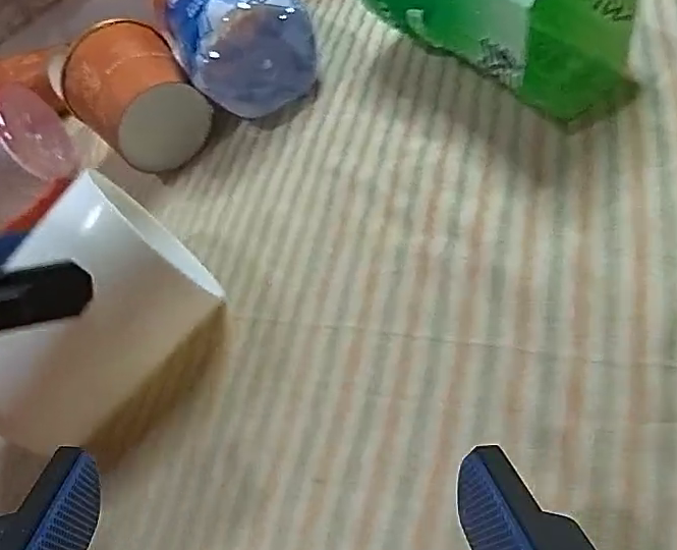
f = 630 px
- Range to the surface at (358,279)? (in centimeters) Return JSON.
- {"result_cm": 22.0}
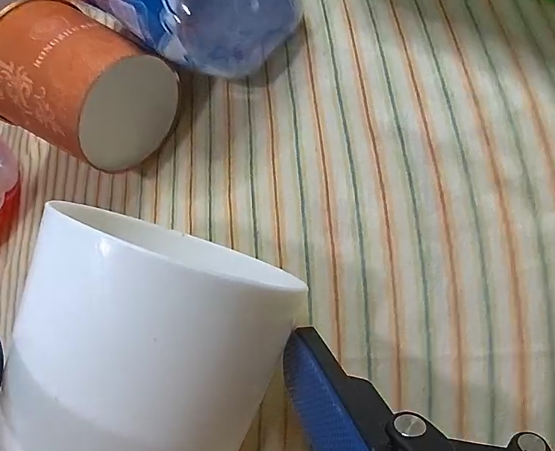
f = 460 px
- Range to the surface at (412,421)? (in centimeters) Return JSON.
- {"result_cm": 8.2}
